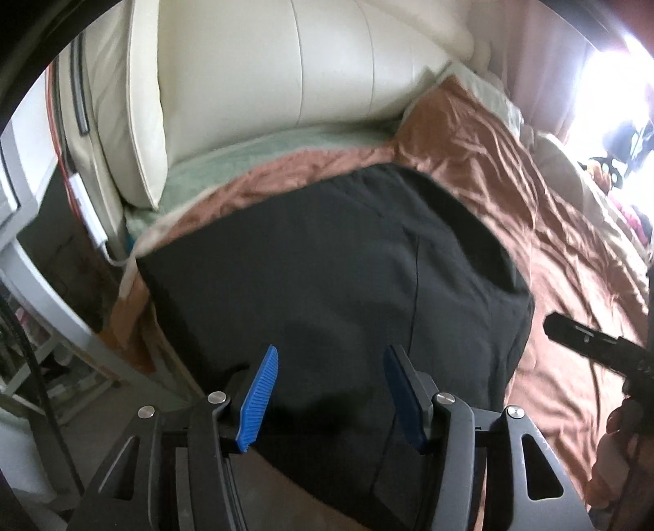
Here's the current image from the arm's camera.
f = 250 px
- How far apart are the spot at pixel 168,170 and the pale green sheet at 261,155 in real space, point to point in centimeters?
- 16.8 centimeters
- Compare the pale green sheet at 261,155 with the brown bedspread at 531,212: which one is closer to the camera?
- the pale green sheet
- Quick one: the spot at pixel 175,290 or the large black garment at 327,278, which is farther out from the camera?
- the large black garment at 327,278
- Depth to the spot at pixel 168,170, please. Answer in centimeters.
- 30.7 centimeters
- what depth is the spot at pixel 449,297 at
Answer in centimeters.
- 18.1 centimeters
